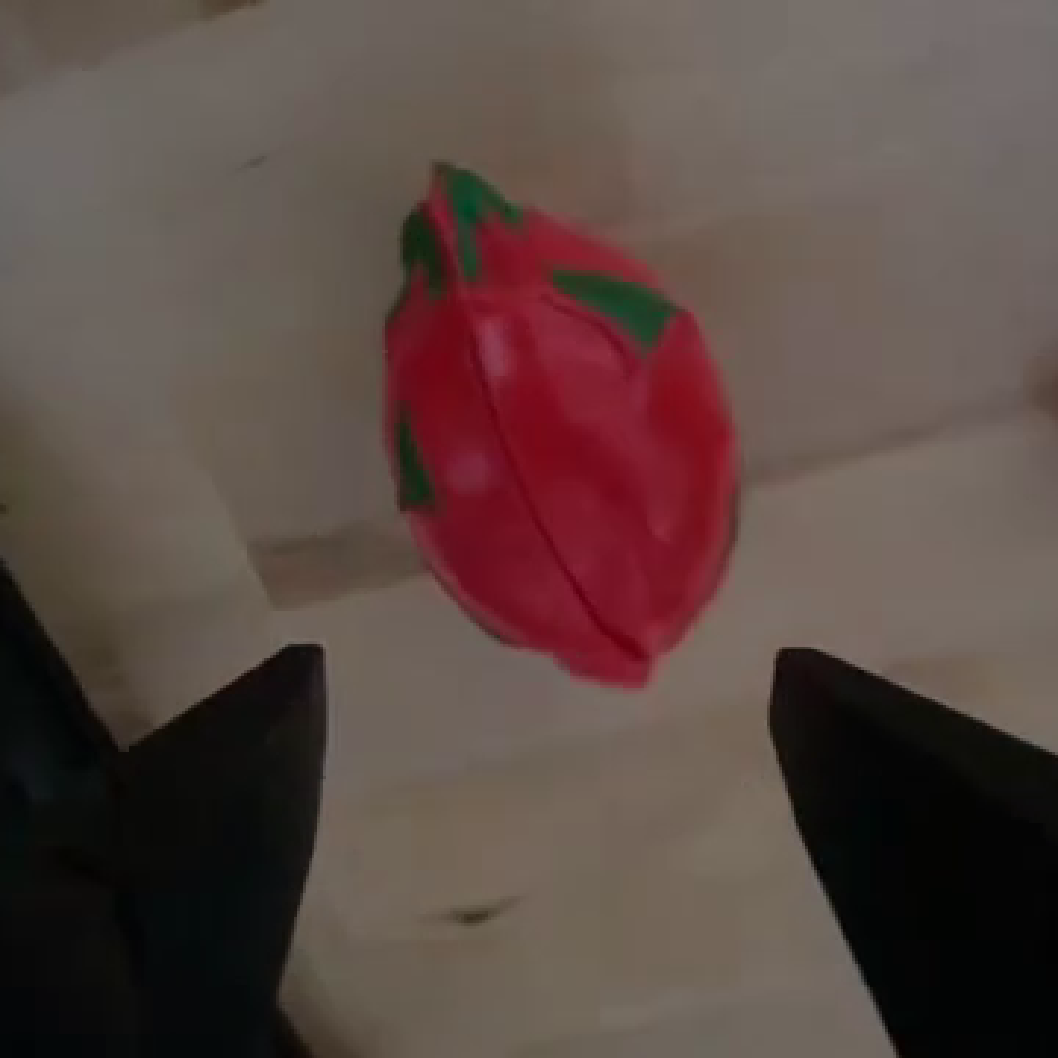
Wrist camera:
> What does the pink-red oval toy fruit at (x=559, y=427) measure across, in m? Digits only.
0.05
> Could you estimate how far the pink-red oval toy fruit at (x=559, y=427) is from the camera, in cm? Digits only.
11
